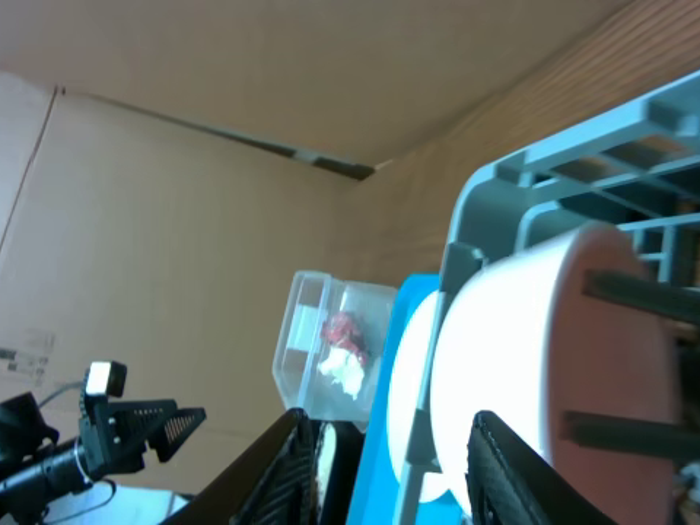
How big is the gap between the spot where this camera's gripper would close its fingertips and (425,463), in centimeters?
18.1

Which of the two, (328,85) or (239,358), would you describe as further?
(239,358)

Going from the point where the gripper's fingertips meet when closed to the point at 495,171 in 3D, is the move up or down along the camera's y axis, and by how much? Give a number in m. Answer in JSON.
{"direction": "up", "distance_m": 0.082}

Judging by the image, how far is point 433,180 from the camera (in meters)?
0.628

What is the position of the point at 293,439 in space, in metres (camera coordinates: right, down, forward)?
(-0.009, 0.030, 0.082)

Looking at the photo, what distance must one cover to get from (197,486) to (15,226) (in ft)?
2.299

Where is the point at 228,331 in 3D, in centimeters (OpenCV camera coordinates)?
(-28.8, 16.6, 116.2)

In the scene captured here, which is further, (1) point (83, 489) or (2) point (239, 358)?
(2) point (239, 358)

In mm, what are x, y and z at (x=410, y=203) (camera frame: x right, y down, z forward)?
(91, -88, 698)

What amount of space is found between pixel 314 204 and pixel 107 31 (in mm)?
633

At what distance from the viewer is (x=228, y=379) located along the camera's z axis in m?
1.159

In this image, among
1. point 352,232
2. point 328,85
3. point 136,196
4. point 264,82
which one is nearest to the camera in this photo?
point 328,85

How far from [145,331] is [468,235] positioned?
101.2cm

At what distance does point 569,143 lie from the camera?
7.17 inches

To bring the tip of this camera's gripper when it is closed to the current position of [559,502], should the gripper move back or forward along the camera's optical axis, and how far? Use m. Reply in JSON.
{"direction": "back", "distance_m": 0.037}

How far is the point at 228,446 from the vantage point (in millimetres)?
1156

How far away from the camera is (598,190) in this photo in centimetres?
21.8

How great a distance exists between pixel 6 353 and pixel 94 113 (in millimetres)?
546

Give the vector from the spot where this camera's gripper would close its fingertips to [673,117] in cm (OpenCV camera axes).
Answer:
(9.9, -8.2, 5.2)

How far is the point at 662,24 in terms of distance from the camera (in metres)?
0.291

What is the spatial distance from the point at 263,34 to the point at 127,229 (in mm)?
729

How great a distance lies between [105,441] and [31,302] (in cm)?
68.7

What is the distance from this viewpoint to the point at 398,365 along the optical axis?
51.5 centimetres

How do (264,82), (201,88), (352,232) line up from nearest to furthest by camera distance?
(264,82) → (201,88) → (352,232)

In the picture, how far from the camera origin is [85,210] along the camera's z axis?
3.563 feet

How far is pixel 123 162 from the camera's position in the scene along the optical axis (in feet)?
3.628

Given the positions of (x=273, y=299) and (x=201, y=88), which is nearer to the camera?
(x=201, y=88)
